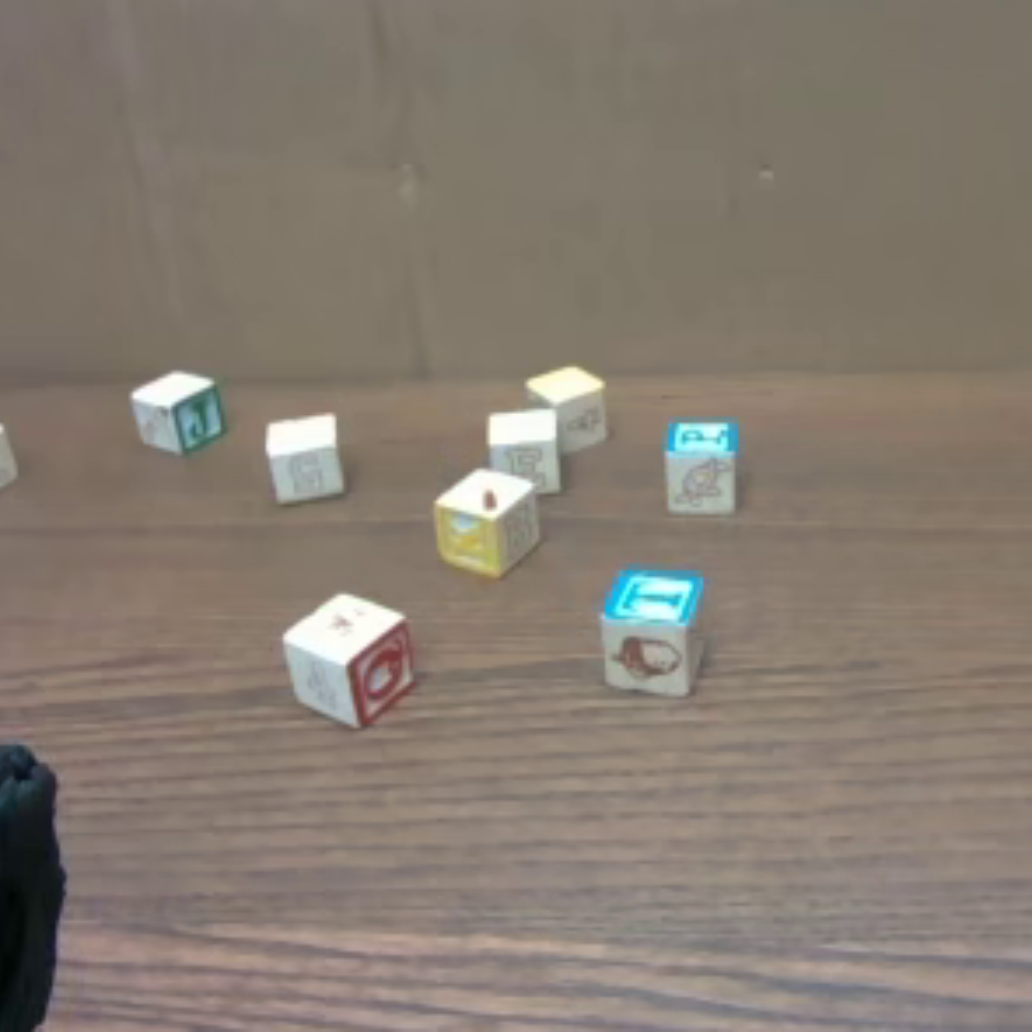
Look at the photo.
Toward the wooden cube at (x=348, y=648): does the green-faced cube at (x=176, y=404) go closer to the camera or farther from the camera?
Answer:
closer
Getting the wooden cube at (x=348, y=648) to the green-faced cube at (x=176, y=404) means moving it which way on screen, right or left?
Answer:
left
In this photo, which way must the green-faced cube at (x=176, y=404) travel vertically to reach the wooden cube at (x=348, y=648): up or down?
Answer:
down
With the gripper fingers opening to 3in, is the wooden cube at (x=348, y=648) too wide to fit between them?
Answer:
No
